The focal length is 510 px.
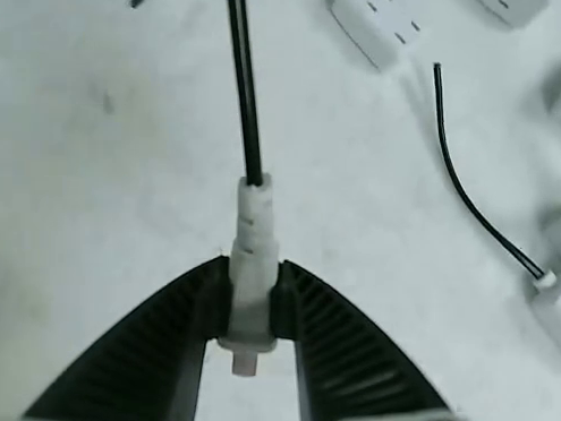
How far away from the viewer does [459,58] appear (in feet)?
0.99

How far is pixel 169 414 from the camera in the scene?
84 millimetres

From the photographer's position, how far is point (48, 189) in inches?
9.64

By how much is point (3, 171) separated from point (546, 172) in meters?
0.29

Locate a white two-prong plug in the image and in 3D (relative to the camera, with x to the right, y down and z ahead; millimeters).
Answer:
(253, 238), at (-7, 7, 123)

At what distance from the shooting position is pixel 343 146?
0.913ft

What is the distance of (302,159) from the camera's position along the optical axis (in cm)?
27.2

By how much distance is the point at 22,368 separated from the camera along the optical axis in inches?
8.95

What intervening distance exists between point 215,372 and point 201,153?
0.355 ft

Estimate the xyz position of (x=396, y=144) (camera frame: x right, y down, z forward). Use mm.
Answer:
(63, -36, 284)

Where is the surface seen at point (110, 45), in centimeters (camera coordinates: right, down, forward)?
(-8.9, -8.7, 26.8)

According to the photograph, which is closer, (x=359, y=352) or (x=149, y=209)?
(x=359, y=352)

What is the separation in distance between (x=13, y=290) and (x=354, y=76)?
0.20 meters

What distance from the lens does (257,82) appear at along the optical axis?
0.28 meters

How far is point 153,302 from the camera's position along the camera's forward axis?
11.5 cm

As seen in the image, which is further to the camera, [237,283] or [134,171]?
[134,171]

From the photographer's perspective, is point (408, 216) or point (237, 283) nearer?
point (237, 283)

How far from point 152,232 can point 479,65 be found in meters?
0.21
